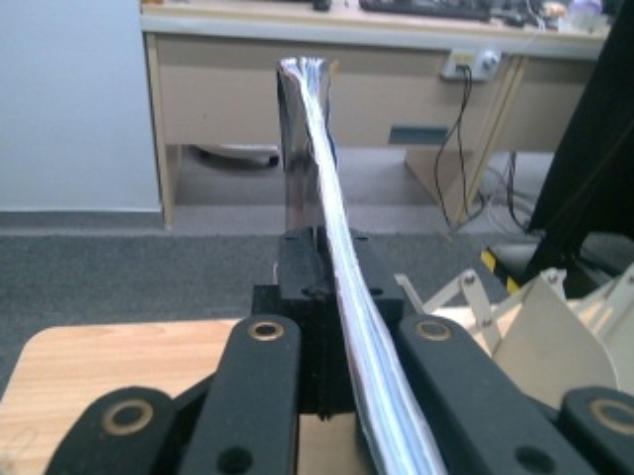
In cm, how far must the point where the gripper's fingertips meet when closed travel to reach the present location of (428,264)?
156.4

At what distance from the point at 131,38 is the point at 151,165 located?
40.6 cm

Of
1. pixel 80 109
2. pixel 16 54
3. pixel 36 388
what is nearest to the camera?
pixel 36 388

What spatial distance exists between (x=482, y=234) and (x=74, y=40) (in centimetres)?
162.2

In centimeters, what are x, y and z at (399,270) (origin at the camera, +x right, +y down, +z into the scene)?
(28.8, 11.7, 156.6)

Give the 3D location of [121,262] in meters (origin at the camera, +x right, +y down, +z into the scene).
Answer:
(-0.656, 0.083, 1.388)

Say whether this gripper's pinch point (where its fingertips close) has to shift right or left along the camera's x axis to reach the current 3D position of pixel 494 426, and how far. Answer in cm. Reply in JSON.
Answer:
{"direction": "right", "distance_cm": 2.2}

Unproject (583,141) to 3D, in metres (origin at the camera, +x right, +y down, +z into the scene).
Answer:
(0.794, -0.288, 1.357)

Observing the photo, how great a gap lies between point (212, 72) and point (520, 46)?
3.232ft

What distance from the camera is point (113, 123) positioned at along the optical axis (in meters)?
1.305

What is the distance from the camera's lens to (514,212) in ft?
6.451

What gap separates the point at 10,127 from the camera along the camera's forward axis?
124.7cm

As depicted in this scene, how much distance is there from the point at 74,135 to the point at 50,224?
37.3 cm

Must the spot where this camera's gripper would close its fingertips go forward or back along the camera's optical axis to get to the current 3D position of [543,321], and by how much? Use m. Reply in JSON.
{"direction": "forward", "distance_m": 0.221}

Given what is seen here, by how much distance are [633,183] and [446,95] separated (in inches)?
24.28

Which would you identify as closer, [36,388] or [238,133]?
[36,388]

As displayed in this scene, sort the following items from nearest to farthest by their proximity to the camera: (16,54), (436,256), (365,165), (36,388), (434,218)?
(36,388) → (16,54) → (436,256) → (434,218) → (365,165)

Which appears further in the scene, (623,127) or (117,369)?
(623,127)

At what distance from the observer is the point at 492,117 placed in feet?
5.202

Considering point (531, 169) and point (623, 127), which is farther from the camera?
point (531, 169)

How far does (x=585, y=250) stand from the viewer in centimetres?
159.5

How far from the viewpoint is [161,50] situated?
47.82 inches

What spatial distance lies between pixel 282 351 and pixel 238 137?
1.446 metres

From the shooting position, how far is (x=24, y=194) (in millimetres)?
1393

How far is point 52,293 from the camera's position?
1243mm

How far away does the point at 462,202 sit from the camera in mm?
1798

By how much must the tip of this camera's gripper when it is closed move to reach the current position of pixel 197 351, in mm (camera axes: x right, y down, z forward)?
(-118, 105, 302)
